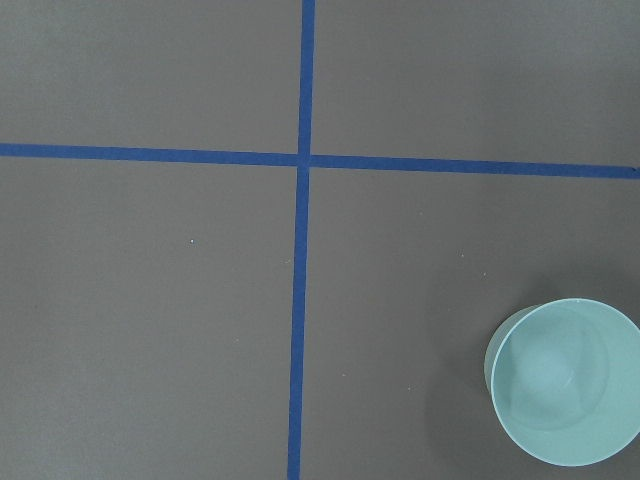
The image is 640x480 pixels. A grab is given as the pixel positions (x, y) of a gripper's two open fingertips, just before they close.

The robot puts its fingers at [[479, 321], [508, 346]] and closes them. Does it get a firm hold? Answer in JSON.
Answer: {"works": true}

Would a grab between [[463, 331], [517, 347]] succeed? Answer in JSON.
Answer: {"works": true}

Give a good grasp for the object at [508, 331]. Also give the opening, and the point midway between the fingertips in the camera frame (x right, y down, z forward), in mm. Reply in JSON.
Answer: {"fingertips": [[471, 329], [508, 347]], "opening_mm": 32, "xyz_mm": [134, 76, 366]}

